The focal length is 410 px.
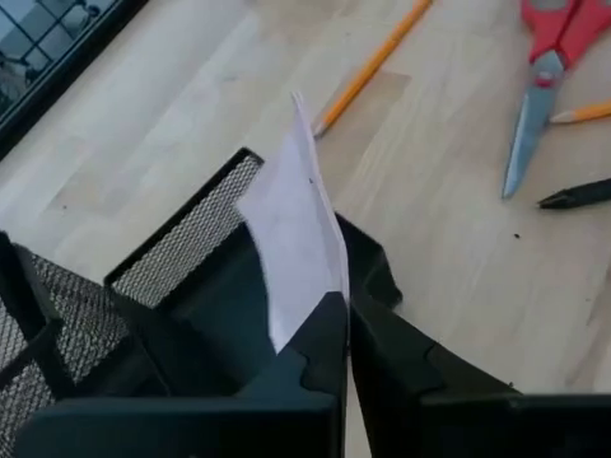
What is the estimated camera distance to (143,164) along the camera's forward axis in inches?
13.22

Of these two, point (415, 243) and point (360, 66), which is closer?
point (415, 243)

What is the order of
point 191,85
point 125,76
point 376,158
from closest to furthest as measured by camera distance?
point 376,158 < point 191,85 < point 125,76

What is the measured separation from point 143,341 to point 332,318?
5.08 inches

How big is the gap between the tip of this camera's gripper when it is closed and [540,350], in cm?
12.3

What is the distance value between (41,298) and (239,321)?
105 millimetres

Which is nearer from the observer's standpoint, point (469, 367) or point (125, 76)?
point (469, 367)

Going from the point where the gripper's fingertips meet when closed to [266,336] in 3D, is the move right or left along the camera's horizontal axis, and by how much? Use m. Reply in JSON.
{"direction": "left", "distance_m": 0.031}

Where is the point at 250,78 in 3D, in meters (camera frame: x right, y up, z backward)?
(-0.047, 0.128, -0.350)

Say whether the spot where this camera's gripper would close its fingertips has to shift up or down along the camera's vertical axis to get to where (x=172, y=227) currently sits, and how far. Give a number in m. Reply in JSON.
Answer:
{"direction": "up", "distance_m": 0.021}

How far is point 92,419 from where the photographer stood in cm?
3.5

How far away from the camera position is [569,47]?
0.812 feet

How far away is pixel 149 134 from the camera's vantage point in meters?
0.355

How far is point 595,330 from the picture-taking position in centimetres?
17.8

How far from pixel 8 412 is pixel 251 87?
27.6 cm

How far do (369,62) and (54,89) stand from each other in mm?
339

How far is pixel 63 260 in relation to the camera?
30.8cm

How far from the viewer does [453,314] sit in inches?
7.89

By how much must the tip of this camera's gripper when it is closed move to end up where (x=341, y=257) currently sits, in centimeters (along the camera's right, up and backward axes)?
(0.1, 1.2, -1.0)

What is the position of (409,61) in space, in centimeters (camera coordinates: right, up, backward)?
(7.5, 12.1, -29.9)

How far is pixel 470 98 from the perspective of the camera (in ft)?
0.868

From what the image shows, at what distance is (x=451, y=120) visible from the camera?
10.25 inches

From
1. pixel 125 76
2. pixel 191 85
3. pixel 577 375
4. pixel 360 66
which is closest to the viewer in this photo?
pixel 577 375

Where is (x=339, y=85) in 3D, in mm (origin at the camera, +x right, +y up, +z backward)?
(25, 108, -311)

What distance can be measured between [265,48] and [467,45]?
170mm

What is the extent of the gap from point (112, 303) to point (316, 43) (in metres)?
0.260

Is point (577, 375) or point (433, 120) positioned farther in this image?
point (433, 120)
